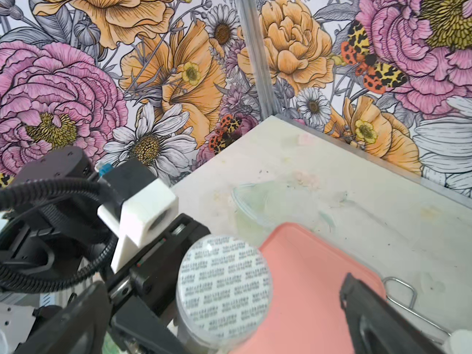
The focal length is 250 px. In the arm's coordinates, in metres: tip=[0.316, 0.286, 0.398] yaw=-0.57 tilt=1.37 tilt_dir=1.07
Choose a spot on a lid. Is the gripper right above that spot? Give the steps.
Lid: at (223, 285)
Spot straight below the gripper: (254, 330)
Offset right in the picture ≈ -0.013 m
Offset up in the picture ≈ 0.017 m
Picture right, in the arm's axes = (cos(yaw), sin(yaw)) = (cos(-0.57), sin(-0.57)) = (0.842, -0.540)
Picture up, in the arm's axes = (-sin(yaw), cos(yaw)) = (0.540, 0.842)
Move = offset right × picture right + offset up × picture up = -0.013 × (0.842, -0.540) + 0.017 × (0.540, 0.842) = (-0.002, 0.021) m
Goal = tip + move = (0.316, 0.286) + (-0.002, 0.021) = (0.314, 0.307) m
Length of the move = √((-0.002)² + 0.021²) = 0.021 m
Lined up (within 0.02 m)? 0.021 ≥ 0.02, so no
